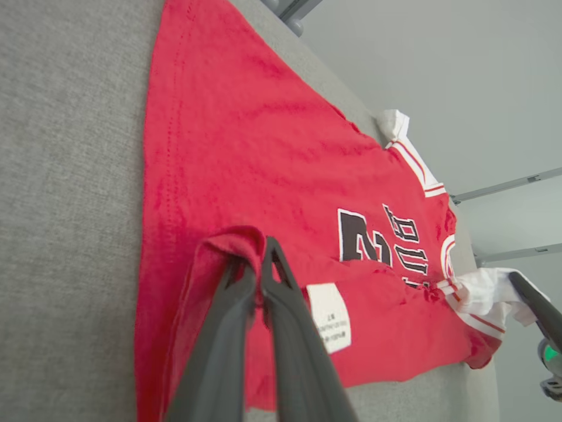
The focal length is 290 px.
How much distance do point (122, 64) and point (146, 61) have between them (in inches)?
0.62

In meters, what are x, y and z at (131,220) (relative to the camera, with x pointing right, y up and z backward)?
(-0.066, -0.004, -0.121)

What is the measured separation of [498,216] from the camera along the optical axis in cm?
130.1

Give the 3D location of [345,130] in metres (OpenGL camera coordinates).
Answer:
(0.058, 0.072, -0.267)

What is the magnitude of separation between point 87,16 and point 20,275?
5.04 inches

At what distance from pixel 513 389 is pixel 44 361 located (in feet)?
4.64

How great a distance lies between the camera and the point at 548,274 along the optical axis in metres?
1.07

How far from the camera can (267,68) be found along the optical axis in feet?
0.68

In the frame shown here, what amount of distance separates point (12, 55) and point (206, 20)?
0.11 metres

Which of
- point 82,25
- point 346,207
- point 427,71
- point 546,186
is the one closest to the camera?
point 82,25

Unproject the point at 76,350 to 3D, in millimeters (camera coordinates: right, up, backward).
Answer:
(-74, -50, -95)

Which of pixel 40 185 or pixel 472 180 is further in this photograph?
pixel 472 180

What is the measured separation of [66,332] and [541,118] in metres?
1.16

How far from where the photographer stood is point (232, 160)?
16.3cm

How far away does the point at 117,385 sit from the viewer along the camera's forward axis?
0.332ft

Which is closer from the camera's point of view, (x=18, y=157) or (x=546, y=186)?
(x=18, y=157)

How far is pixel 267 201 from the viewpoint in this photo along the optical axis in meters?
0.17

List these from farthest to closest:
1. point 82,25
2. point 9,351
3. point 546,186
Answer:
point 546,186
point 82,25
point 9,351

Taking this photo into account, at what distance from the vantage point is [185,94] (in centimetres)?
15.4

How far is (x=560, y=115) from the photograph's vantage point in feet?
2.74

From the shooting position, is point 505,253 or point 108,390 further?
point 505,253

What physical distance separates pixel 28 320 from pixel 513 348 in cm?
142.7

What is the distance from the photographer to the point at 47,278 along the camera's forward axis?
0.09 meters
